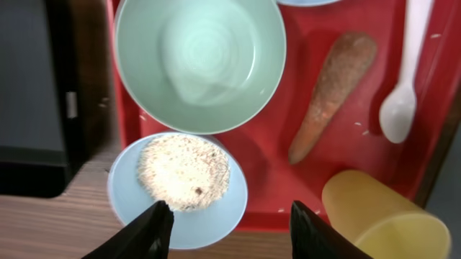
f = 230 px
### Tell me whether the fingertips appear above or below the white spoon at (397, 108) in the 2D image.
Below

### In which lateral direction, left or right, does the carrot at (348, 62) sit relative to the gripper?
right

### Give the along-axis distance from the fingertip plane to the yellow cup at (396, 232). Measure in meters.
0.057

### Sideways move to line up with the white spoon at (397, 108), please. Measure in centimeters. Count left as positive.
-15.6

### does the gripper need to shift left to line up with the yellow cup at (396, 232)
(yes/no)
No

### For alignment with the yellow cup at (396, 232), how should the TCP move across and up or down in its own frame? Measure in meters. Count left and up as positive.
-0.131, -0.080

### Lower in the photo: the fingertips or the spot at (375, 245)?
The spot at (375, 245)

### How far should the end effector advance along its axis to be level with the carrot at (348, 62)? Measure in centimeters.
11.3

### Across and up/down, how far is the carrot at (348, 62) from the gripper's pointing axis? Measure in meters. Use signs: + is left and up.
-0.091, 0.041

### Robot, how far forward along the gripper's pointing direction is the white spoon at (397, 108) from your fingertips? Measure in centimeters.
13.1

